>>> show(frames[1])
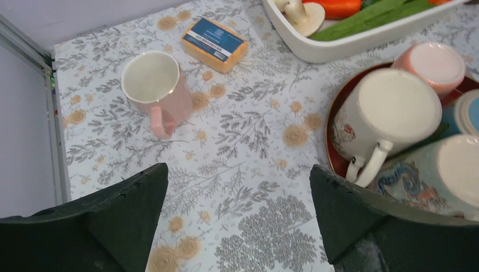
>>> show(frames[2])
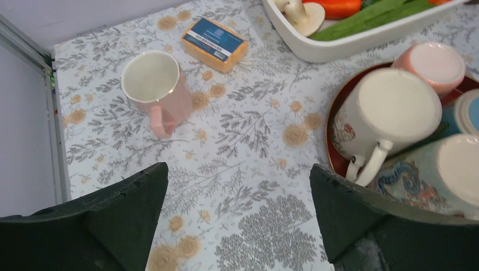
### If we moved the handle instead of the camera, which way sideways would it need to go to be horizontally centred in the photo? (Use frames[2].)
right

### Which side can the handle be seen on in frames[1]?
left

